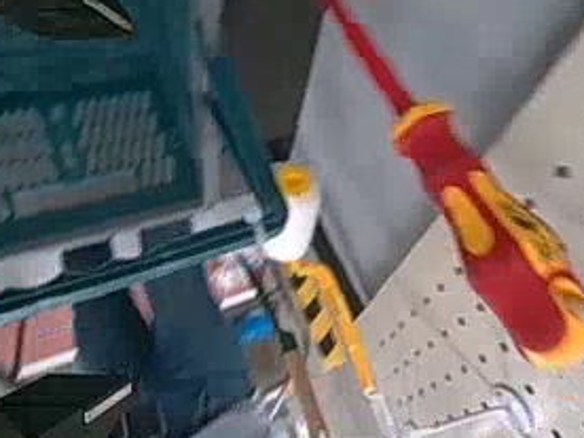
Q: how far past the point at (544, 309) is the screwdriver @ (464, 189), depth-wise
Tell me briefly. Write "null" for anything that's not in the picture.
A: Depth-wise, the screwdriver @ (464, 189) exceeds the point at (544, 309) by 2.1 cm.
